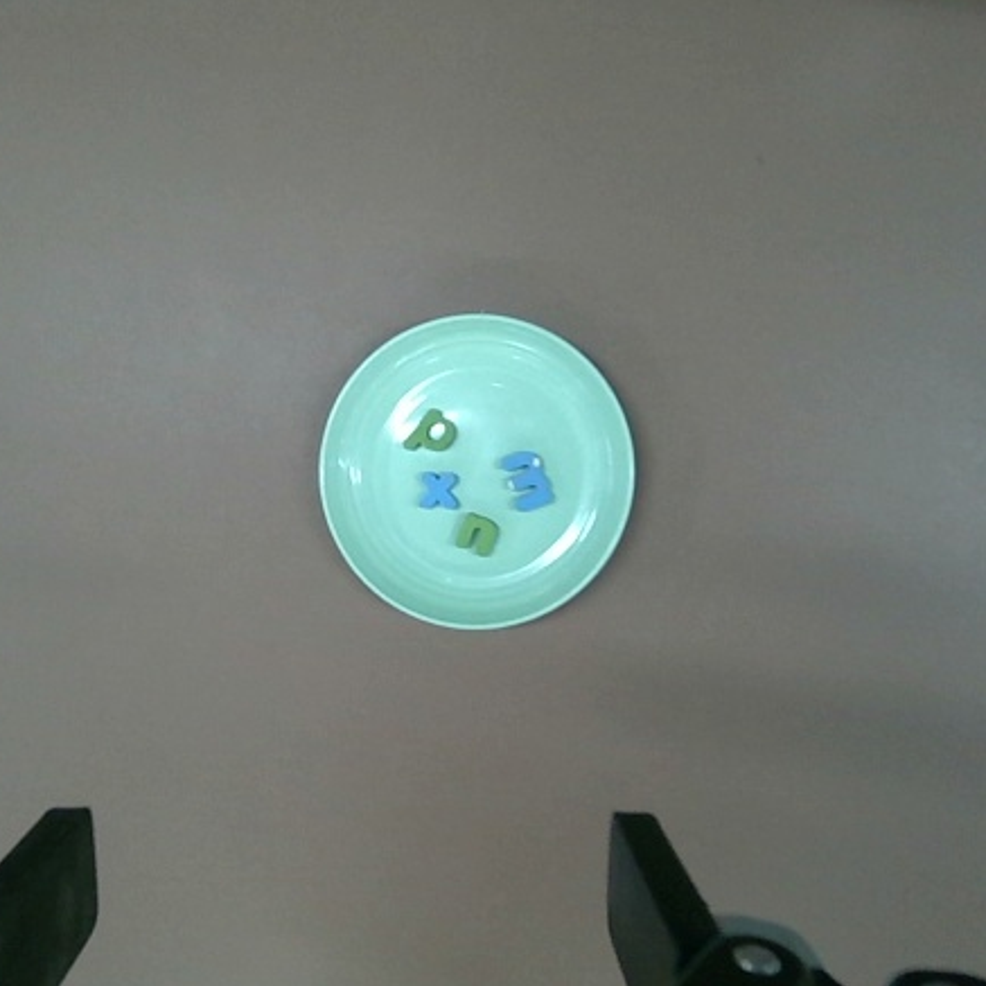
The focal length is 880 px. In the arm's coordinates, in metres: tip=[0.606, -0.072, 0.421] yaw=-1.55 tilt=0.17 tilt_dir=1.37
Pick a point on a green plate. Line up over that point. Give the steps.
Green plate: pixel (465, 594)
Going straight down, the gripper lands at: (497, 592)
Error right in the image ≈ -0.021 m
Error up in the image ≈ -0.002 m
Image right, in the arm's axes = (cos(yaw), sin(yaw)) = (cos(-1.55), sin(-1.55)) = (0.021, -1.000)
Image up, in the arm's axes = (-sin(yaw), cos(yaw)) = (1.000, 0.021)
Move = error right × image right + error up × image up = -0.021 × (0.021, -1.000) + (-0.002) × (1.000, 0.021) = (-0.002, 0.021) m
New position = tip + move = (0.606, -0.072) + (-0.002, 0.021) = (0.604, -0.051) m
Distance to move = √((-0.002)² + 0.021²) = 0.021 m
Lined up before moving (within 0.02 m)? 0.021 ≥ 0.02, so no
